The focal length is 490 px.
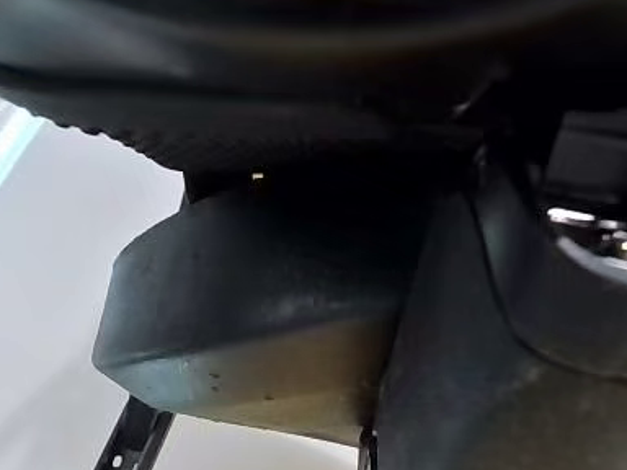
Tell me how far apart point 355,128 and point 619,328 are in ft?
0.127

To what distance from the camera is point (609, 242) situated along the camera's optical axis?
0.180 feet

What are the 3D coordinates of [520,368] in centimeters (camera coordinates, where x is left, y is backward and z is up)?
(-2.5, -5.8, -1.6)

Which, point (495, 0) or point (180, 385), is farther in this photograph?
point (180, 385)

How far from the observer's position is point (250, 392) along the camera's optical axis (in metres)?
0.091

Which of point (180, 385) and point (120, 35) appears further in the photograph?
point (180, 385)

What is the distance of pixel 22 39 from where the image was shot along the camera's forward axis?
0.190 ft

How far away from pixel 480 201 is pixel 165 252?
0.212ft

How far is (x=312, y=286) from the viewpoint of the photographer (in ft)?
0.268

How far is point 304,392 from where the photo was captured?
8.9 cm

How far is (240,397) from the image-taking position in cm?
9.3

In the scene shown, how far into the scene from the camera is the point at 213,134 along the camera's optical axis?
0.069m

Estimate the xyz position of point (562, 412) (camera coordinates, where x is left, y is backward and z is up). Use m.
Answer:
(-0.031, -0.059, -0.022)

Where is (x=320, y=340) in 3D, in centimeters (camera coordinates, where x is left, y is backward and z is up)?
(-0.1, -8.1, -1.8)

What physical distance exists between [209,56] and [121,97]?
0.013m

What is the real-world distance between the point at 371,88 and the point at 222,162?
0.033 meters

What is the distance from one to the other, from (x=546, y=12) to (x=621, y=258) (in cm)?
2.7

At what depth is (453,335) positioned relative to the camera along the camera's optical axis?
0.214ft

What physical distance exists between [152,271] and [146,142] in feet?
0.117

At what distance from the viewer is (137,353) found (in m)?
0.098
